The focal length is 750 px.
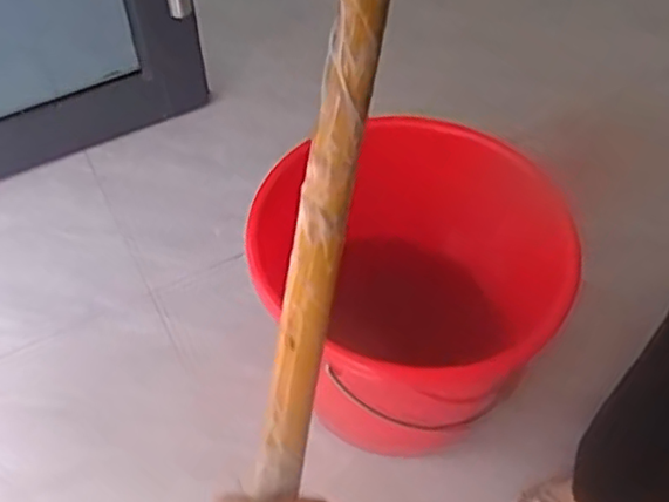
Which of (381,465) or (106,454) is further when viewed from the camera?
(106,454)

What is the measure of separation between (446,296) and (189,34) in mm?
661

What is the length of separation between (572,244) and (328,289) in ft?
1.871

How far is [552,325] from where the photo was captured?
0.774m

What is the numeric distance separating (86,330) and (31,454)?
20.3cm

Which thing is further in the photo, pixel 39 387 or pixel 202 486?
pixel 39 387

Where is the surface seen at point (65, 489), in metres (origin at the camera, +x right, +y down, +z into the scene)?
(-0.372, 0.329, 1.024)

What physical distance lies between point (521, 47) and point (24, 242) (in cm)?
82.6

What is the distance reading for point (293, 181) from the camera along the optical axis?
0.862 m

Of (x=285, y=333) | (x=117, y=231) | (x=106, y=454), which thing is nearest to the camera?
(x=285, y=333)

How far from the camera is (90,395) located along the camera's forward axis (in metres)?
1.107

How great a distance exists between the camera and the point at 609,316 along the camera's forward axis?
3.033 feet

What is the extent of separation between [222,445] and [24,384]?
326 mm

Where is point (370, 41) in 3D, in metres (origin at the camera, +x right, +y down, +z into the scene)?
(0.019, -0.111, 0.399)

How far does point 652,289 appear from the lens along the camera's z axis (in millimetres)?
910

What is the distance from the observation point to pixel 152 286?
47.75 inches

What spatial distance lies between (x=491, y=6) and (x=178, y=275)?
0.644m

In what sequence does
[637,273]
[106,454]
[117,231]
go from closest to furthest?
1. [637,273]
2. [106,454]
3. [117,231]

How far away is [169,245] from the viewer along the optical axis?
4.145ft

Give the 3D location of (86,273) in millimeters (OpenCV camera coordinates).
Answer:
(-404, 37, 1209)

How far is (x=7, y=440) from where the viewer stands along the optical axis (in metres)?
1.058

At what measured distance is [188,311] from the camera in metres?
1.191

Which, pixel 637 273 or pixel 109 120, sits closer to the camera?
pixel 637 273
